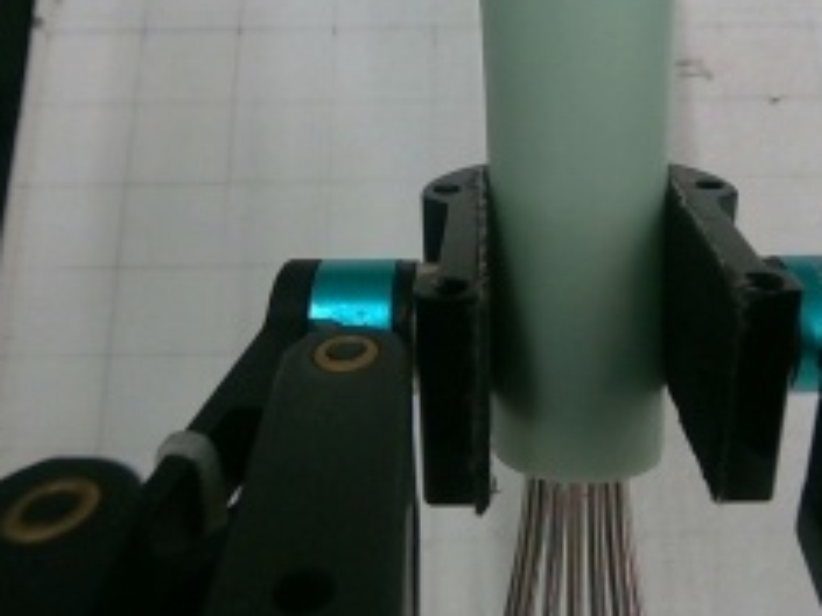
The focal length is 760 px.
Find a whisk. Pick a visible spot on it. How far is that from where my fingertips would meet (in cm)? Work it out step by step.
Where the fingertips would meet: at (553, 246), depth ≈ 11.2 cm
Whisk: at (571, 579), depth ≈ 8.9 cm
Forward = object depth - fingertip depth = 8.9 - 11.2 = -2.3 cm
Right of the fingertips ≈ 0.0 cm
Down from the fingertips ≈ 3.8 cm
Distance = sqrt(forward^2 + right^2 + down^2) = sqrt((-2.3)^2 + 0.0^2 + 3.8^2) = 4.4 cm
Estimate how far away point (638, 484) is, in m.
0.163
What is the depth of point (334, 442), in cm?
5.9
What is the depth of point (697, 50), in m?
0.188
